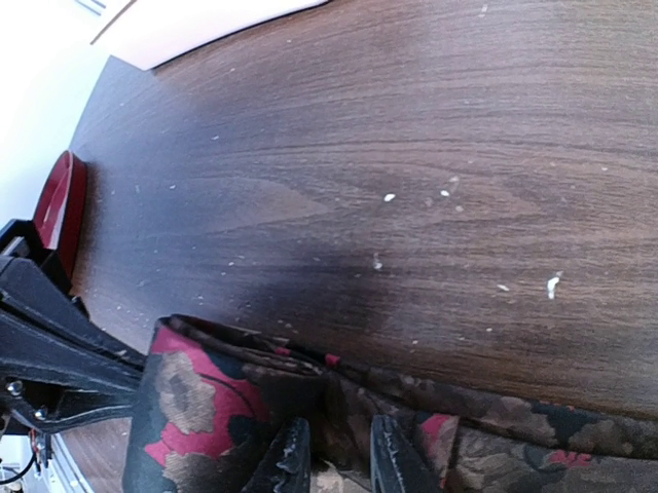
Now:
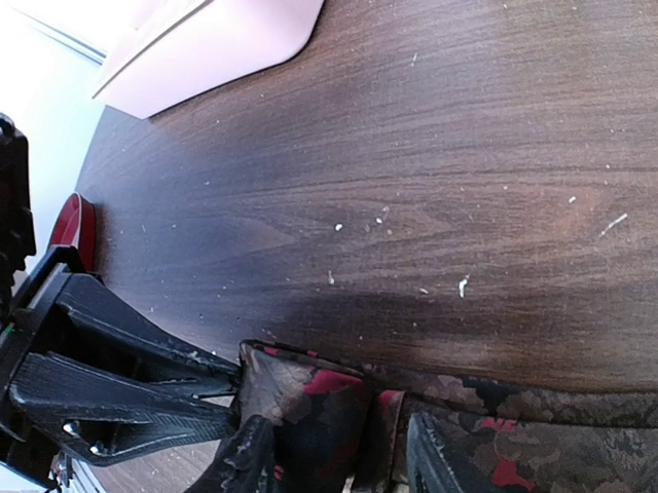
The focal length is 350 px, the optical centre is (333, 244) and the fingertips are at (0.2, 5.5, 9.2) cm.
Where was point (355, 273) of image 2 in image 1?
[410, 258]
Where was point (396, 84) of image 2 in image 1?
[463, 35]
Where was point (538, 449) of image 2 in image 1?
[612, 489]
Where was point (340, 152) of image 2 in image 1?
[392, 106]
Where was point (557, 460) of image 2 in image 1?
out of view
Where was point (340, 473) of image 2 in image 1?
out of view
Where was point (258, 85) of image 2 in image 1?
[285, 30]
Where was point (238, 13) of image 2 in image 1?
out of view
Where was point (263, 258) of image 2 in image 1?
[285, 230]
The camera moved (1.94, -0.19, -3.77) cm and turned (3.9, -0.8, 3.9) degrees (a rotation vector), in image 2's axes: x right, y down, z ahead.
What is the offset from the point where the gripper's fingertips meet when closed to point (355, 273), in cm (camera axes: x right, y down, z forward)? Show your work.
Same point in image 1: (410, 258)
Lens distortion: small
Corrected for the turn = (410, 258) rotated by (-3.9, 0.8, -3.9) degrees = (417, 277)
Shift in x = 417 − 355 = 62 px
Pixels from centre = 417 − 333 = 84 px
Depth = (focal length × move right − pixels from centre × move ahead) / shift = (350 × 1.94 − 84 × (-3.77)) / 62 = (679 − (-316.68)) / 62 = 995.68 / 62 = 16.1 cm
Right of the camera = (x − centre x) × depth / focal length = (355 − 333) × 16.1 / 350 = 1.0 cm
Down from the camera = (y − centre y) × depth / focal length = (273 − 244) × 16.1 / 350 = 1.3 cm
From the fingertips = (right, down, depth) − fingertips = (1.0, 1.3, 16.1) − (0.2, 5.5, 9.2) = (0.8, -4.2, 6.9) cm
Would closing now pinch that exact spot? no
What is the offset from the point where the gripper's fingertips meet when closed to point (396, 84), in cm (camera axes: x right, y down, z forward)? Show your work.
Same point in image 1: (463, 35)
Lens distortion: too large to triangulate
Depth by eye ≈ 17.2 cm
Right of the camera ≈ 3.4 cm
Down from the camera ≈ -8.6 cm
From the fingertips = (right, down, depth) − fingertips = (3.4, -8.6, 17.2) − (0.2, 5.5, 9.2) = (3.2, -14.1, 8.0) cm
Would closing now pinch that exact spot? no
